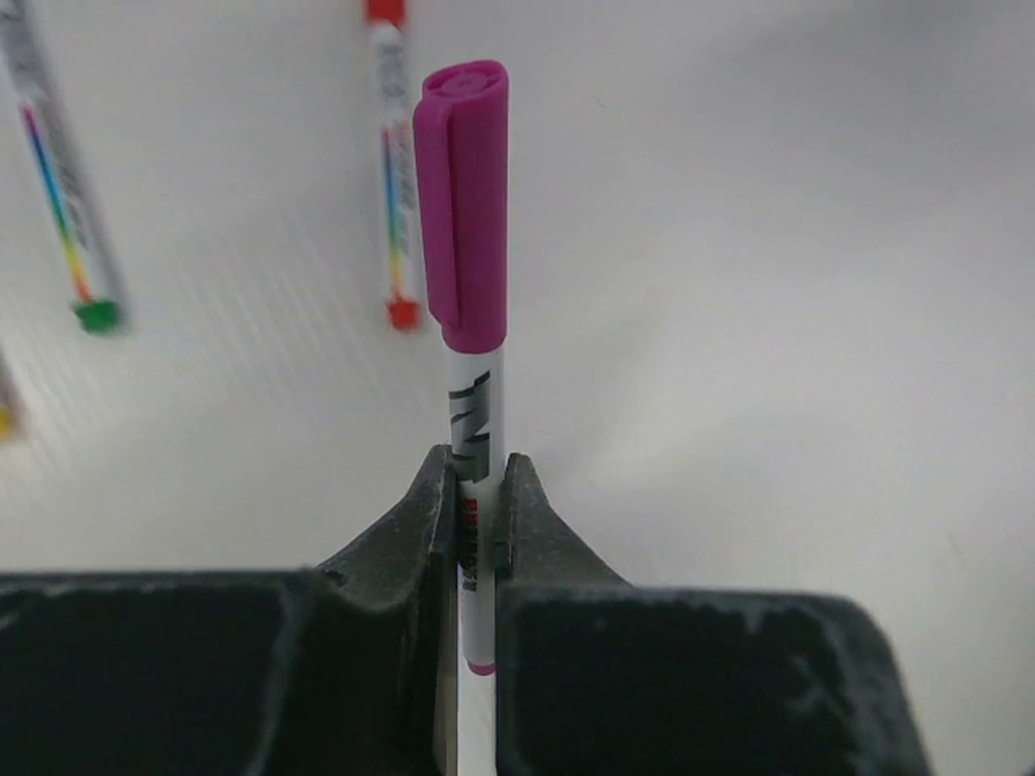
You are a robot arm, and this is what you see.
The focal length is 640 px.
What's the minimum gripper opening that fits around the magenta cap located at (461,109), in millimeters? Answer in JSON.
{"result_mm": 12}

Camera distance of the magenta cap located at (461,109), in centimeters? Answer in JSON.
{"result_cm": 7.9}

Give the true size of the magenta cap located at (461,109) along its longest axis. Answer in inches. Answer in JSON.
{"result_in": 1.6}

